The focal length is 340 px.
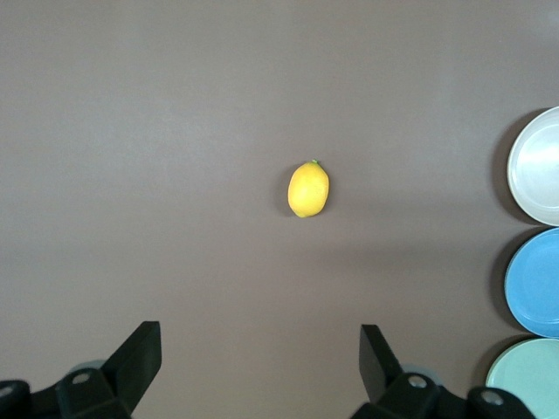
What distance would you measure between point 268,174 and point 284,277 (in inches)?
7.12

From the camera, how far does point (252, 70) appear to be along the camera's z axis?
1.810ft

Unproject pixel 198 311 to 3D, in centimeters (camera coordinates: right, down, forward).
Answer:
(-14.8, 17.4, 59.9)

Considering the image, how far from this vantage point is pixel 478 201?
1.895 feet

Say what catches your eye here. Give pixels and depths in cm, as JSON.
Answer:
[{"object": "yellow lemon", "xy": [309, 188], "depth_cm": 51.6}]

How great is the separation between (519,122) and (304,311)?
1.593 ft

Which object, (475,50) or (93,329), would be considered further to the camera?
(93,329)

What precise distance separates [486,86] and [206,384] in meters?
0.71

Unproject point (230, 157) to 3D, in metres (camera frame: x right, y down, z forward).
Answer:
(-0.087, -0.094, 0.568)

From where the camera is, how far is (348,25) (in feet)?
1.78

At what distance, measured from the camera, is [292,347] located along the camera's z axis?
0.61 metres

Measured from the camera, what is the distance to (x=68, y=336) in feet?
1.98

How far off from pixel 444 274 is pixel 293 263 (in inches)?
10.45

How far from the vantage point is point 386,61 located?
55.1 cm

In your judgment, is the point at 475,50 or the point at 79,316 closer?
the point at 475,50

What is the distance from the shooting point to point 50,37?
543 mm

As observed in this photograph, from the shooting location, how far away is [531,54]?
550 mm

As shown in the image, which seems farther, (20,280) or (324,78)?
(20,280)
